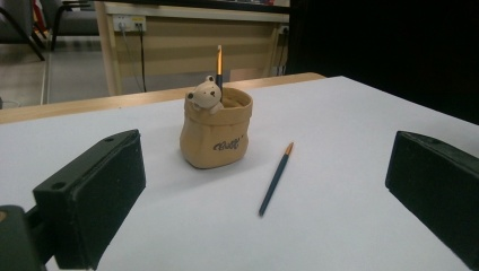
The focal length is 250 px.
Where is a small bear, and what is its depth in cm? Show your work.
Location: (205, 96)
Opposite edges: (198, 85), (216, 112)
Span in the image = √((216 − 198)² + (112 − 85)²) = 32 px
Actual span ≈ 3.1 cm
Depth = focal length × actual span ÷ span in the image = 250 × 3.1 ÷ 32 = 24.2 cm
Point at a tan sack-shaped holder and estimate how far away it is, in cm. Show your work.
Location: (214, 138)
Opposite edges: (185, 124), (246, 131)
Span in the image = √((246 − 185)² + (131 − 124)²) = 61 px
Actual span ≈ 7.1 cm
Depth = focal length × actual span ÷ span in the image = 250 × 7.1 ÷ 61 = 29.1 cm
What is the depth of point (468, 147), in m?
0.402
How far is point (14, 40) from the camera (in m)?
2.465
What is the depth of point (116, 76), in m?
1.492
